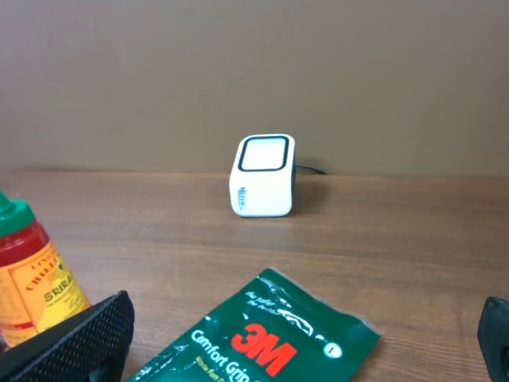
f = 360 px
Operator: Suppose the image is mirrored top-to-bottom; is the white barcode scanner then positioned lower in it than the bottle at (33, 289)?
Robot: Yes.
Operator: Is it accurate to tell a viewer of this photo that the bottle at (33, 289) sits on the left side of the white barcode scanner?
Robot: Yes.
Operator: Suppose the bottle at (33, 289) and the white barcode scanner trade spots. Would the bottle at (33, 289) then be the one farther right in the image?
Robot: Yes.
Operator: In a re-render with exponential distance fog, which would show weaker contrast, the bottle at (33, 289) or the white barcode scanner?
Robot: The white barcode scanner.
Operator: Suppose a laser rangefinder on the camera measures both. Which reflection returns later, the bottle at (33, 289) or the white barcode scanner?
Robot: The white barcode scanner.
